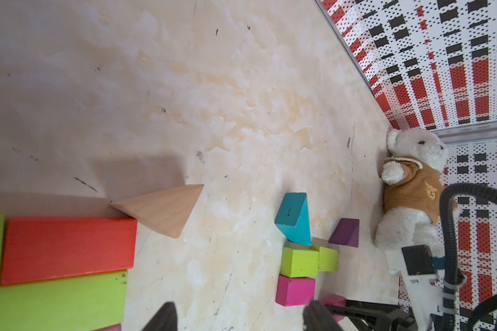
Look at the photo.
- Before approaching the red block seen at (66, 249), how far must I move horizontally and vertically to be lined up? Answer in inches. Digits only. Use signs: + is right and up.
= [-3.6, 0.2]
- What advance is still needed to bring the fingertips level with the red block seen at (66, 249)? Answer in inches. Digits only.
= 1.3
